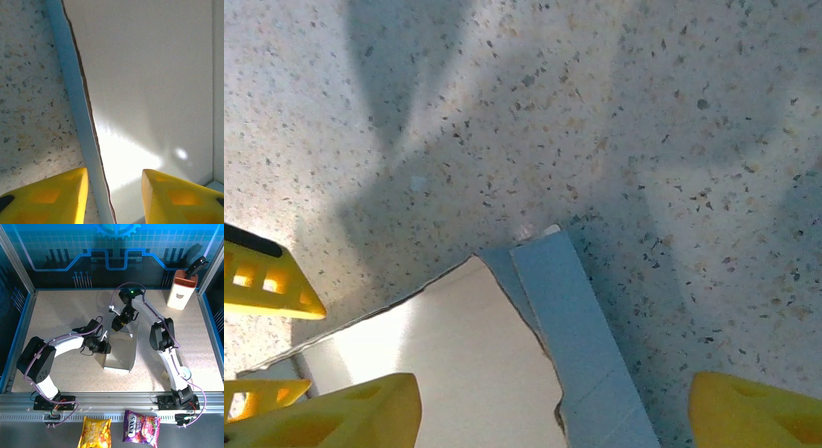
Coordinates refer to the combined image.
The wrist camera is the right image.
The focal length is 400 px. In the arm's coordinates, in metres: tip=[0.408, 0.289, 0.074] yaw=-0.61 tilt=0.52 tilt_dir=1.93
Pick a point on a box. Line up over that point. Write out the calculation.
Box: pixel (447, 373)
Where the gripper would land: (604, 333)
Error right in the picture: about -0.088 m
Error up in the picture: about -0.045 m
Picture right, in the arm's axes = (cos(yaw), sin(yaw)) = (cos(-0.61), sin(-0.61)) = (0.820, -0.573)
Picture up, in the arm's axes = (-sin(yaw), cos(yaw)) = (0.573, 0.820)
Move = error right * picture right + error up * picture up = -0.088 * (0.820, -0.573) + (-0.045) * (0.573, 0.820) = (-0.098, 0.014) m
Target = tip + move = (0.408, 0.289) + (-0.098, 0.014) = (0.310, 0.303) m
Distance to move = sqrt((-0.098)^2 + 0.014^2) = 0.099 m
Lined up before moving (within 0.02 m)? 0.099 >= 0.02, so no
